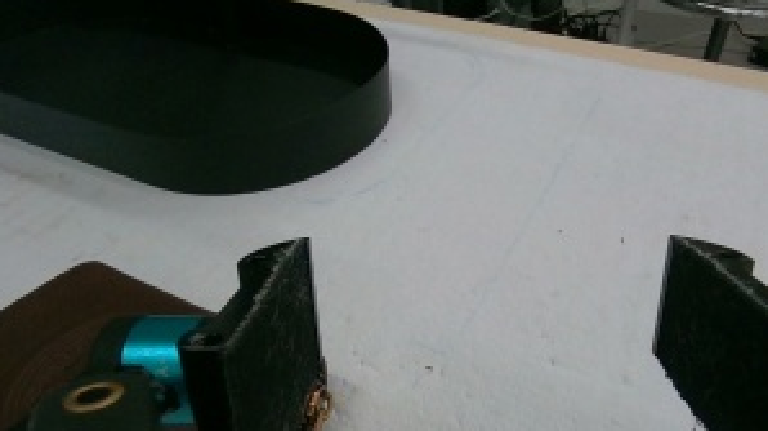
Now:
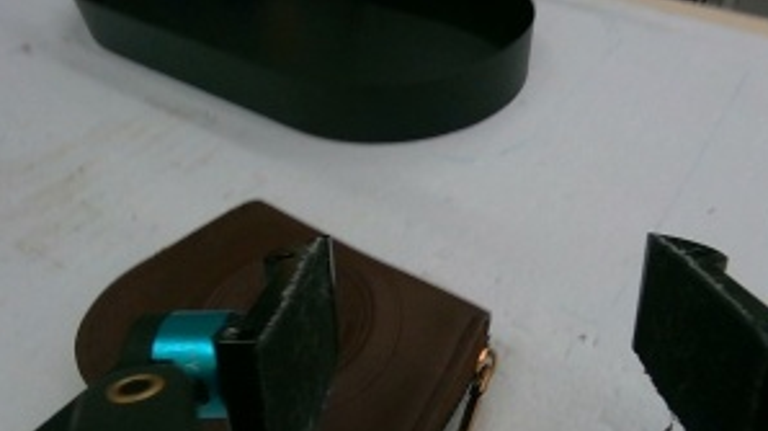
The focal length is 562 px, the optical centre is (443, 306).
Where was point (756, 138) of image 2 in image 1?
[604, 158]
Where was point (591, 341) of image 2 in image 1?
[438, 372]
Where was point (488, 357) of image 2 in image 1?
[322, 400]
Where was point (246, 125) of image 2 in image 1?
[103, 184]
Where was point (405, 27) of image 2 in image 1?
[274, 75]
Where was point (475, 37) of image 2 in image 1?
[342, 81]
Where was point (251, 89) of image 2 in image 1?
[104, 148]
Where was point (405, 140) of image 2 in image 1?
[265, 187]
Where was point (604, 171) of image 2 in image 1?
[459, 202]
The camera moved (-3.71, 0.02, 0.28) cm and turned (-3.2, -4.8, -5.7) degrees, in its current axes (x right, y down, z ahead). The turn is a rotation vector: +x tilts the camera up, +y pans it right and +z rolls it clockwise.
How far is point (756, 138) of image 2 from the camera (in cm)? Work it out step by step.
Match in image 1: (604, 158)
Lens distortion: small
Without the rotation = (604, 158) rotated by (3.2, 4.8, 5.7) degrees = (676, 139)
Disparity in x = 676 − 756 = -80 px
Pixels from centre = 676 − 443 = 233 px
Depth = (focal length × move right − pixels from centre × move ahead) / disparity = (562 × (-3.71) − 233 × 0.28) / (-80) = (-2085.02 − 65.24) / (-80) = -2150.26 / (-80) = 26.9 cm
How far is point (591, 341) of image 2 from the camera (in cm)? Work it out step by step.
Match in image 1: (438, 372)
Lens distortion: small
Without the rotation = (438, 372) rotated by (3.2, 4.8, 5.7) degrees = (480, 342)
Disparity in x = 480 − 591 = -111 px
Pixels from centre = 480 − 443 = 37 px
Depth = (focal length × move right − pixels from centre × move ahead) / disparity = (562 × (-3.71) − 37 × 0.28) / (-111) = (-2085.02 − 10.36) / (-111) = -2095.38 / (-111) = 18.9 cm
